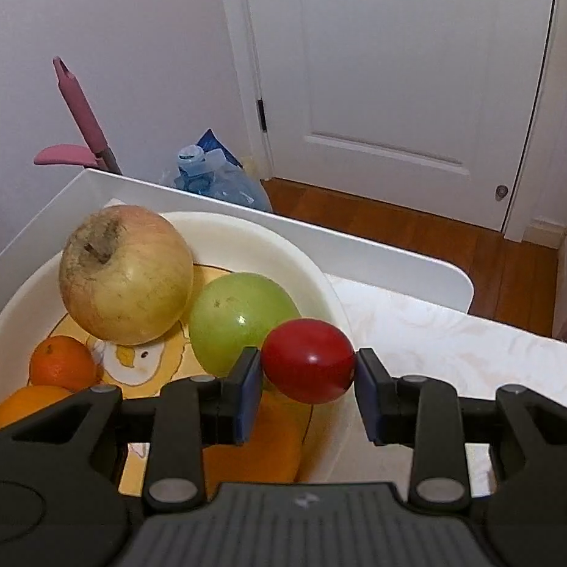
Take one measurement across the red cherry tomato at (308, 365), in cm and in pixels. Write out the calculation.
Physical size ≈ 2.5 cm
Edges: (308, 318), (308, 403)
Apparent size = 403 - 318 = 85 px
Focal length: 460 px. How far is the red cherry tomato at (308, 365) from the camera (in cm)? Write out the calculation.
Depth = focal length · physical size / apparent size = 460 · 2.5 / 85 = 13.5 cm
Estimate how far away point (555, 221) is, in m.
1.077
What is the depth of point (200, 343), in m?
0.184
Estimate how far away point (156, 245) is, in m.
0.195
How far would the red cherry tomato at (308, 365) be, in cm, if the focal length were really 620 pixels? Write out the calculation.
Depth = focal length · physical size / apparent size = 620 · 2.5 / 85 = 18.2 cm
